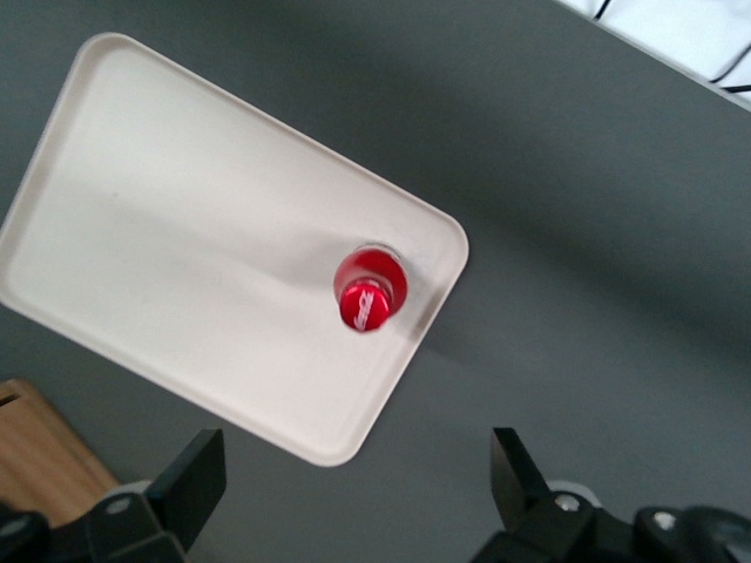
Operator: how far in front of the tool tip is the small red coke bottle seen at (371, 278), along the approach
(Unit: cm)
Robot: 10.0 cm.
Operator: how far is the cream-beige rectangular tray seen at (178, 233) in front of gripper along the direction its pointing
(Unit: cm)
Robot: 26.4 cm.
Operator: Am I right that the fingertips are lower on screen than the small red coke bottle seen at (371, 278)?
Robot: Yes.
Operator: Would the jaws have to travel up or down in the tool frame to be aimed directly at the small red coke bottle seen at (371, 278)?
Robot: Up.
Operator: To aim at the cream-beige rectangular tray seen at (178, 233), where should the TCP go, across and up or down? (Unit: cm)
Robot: Left: 17.6 cm, up: 6.4 cm.
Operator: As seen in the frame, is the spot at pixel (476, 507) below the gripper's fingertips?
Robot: Yes.
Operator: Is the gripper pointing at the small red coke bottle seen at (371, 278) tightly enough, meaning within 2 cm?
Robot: No.
